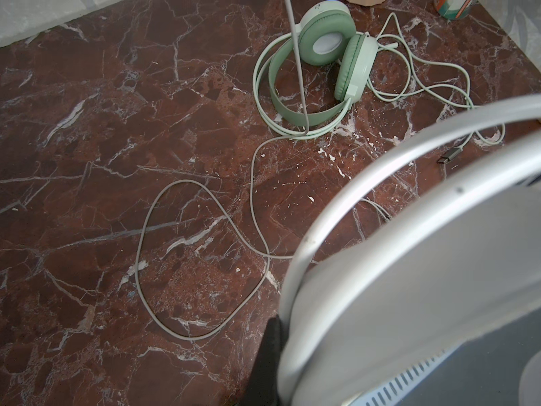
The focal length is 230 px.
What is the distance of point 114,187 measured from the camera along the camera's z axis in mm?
404

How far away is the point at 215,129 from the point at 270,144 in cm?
10.3

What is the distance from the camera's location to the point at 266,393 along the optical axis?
0.063 m

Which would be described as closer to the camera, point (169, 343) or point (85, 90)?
point (169, 343)

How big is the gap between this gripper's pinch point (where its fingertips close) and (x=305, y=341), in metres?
0.035

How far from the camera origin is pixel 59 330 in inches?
14.14

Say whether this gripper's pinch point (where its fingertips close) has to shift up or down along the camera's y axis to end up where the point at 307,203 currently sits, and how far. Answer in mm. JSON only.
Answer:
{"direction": "up", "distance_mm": 50}

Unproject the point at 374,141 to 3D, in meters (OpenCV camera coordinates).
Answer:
(0.200, -0.109, 0.419)

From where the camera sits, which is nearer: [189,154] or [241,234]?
[241,234]

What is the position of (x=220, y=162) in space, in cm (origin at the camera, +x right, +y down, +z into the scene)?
(-8.6, -6.7, 41.2)

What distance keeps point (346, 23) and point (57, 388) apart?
26.40 inches

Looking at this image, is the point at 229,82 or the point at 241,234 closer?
the point at 241,234

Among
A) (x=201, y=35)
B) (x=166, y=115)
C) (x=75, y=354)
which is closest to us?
(x=75, y=354)

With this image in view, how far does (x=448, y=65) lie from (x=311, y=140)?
346 millimetres

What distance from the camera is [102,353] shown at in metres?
0.352

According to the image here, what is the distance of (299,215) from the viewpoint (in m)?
0.391

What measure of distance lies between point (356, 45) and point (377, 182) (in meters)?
0.374

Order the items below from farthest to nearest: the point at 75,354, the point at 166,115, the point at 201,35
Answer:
the point at 201,35, the point at 166,115, the point at 75,354

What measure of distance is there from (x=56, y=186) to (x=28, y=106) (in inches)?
6.14

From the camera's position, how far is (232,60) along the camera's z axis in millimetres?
457

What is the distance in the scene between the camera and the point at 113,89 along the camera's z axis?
44.3 cm

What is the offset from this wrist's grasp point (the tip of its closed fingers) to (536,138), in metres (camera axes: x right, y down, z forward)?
(0.049, -0.063, -0.051)

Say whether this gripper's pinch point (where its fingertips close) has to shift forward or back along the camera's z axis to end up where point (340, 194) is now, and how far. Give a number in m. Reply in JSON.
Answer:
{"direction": "back", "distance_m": 0.020}

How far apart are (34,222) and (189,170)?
246mm

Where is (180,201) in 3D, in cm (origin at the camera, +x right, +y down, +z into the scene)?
(-14.9, -0.3, 39.8)

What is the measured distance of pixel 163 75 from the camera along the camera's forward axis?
0.449 m

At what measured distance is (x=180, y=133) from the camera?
424 millimetres
